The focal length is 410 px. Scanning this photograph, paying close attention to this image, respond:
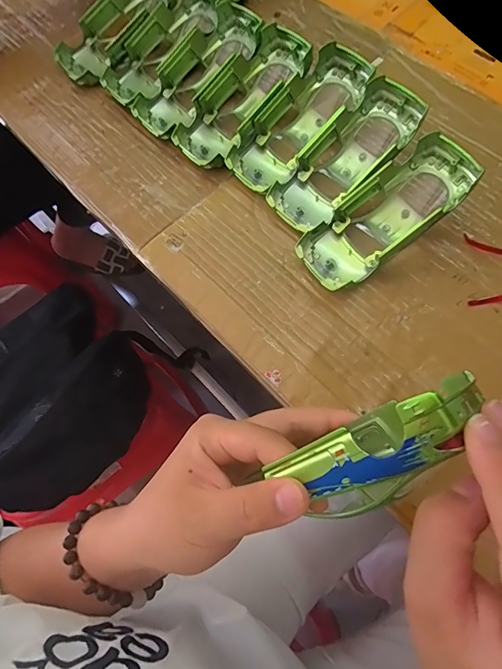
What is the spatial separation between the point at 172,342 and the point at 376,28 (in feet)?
3.076

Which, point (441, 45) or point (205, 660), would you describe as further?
point (441, 45)

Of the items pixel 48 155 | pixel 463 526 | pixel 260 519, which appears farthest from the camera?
pixel 48 155

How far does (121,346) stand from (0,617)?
39.8cm

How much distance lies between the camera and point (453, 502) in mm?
152

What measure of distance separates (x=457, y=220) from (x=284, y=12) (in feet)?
0.930

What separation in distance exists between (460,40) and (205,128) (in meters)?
0.256

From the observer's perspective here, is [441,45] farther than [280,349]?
Yes

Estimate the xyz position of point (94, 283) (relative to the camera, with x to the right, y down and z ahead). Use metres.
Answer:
(-0.405, -0.132, 1.067)

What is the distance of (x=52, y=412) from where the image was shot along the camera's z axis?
53.2 cm

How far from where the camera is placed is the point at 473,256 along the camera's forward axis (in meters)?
0.308

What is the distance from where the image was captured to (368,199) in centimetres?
31.7

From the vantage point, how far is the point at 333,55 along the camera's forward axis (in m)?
0.334

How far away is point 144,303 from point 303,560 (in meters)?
0.907

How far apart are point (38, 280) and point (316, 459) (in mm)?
885

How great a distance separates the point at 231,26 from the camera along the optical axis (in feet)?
1.223

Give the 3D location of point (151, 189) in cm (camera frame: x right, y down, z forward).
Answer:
(-8.4, -12.4, 35.1)

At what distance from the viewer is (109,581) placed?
247 millimetres

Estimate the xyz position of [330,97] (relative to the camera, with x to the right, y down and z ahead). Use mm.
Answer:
(68, -203, 353)

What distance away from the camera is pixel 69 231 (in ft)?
3.013

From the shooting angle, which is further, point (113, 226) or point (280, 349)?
point (113, 226)

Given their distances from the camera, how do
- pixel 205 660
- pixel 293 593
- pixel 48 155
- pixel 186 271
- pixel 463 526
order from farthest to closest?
pixel 293 593 > pixel 48 155 > pixel 186 271 > pixel 205 660 > pixel 463 526

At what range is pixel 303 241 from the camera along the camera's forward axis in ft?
1.025
